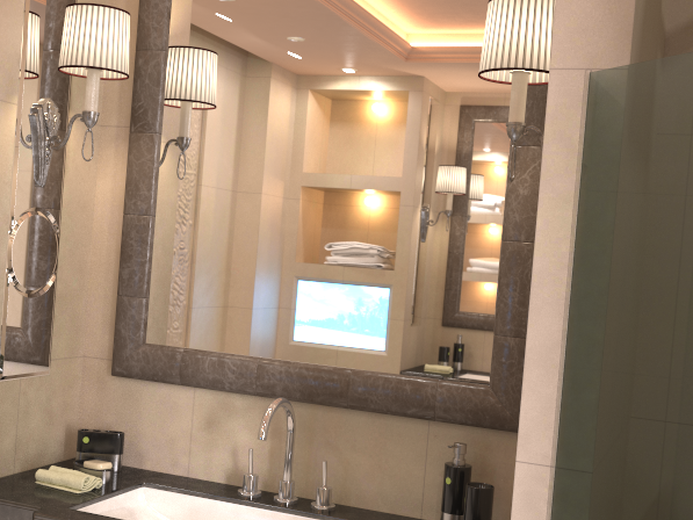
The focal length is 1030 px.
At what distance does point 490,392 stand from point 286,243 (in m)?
0.63

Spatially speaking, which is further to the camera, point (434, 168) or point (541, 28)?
point (434, 168)

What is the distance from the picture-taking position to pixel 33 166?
2.55 metres

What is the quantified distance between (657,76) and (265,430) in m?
2.35

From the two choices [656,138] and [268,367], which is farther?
[656,138]

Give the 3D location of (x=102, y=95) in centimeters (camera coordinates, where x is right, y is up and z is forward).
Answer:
(-67, 45, 282)

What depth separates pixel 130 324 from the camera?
2.73m

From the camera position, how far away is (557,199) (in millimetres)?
1663

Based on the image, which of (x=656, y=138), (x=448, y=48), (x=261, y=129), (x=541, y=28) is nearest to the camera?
(x=541, y=28)

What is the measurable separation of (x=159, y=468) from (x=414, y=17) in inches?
52.9

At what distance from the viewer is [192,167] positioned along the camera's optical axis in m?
2.70

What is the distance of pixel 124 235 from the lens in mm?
2746

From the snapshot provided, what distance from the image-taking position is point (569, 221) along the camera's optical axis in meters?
1.66

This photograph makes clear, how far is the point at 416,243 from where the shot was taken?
8.17 feet

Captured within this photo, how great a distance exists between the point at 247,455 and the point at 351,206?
70cm

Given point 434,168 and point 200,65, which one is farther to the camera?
point 200,65

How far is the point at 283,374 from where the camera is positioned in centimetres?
258

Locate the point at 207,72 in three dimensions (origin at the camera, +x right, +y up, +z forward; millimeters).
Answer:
(-365, 491, 2691)

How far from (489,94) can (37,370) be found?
133 cm

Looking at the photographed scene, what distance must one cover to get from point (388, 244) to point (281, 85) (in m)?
0.50

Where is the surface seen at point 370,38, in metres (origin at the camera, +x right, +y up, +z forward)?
(0.06, 0.54, 2.54)

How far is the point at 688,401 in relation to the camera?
3.62 meters

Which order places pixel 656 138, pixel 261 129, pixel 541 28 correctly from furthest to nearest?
pixel 656 138
pixel 261 129
pixel 541 28
